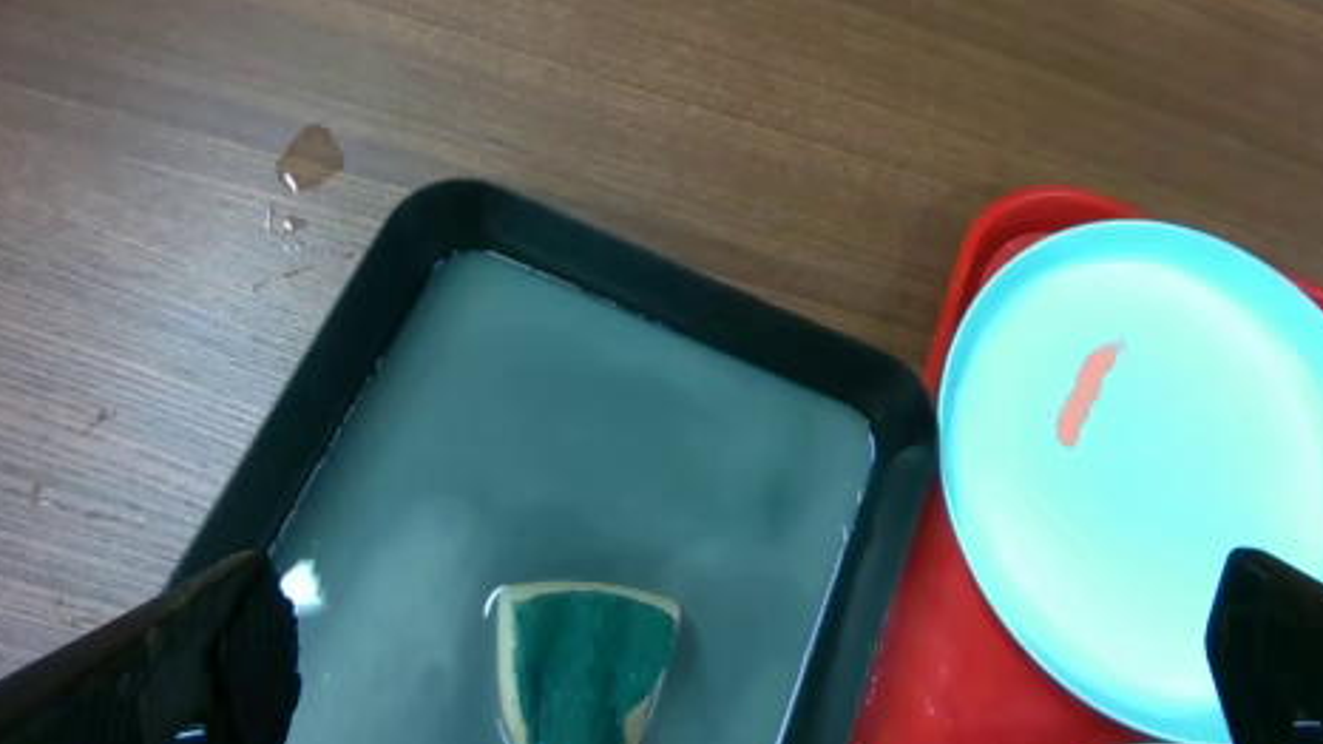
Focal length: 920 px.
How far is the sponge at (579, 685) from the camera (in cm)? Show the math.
Physical size ≈ 4.5 cm
Edges: (501, 685), (657, 685)
Size in the image = 657 − 501 = 156 px
Distance = focal length × physical size ÷ size in the image = 920 × 4.5 ÷ 156 = 26.5 cm
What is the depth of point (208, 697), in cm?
8.2
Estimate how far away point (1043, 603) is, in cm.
31.6
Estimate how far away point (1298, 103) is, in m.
0.43
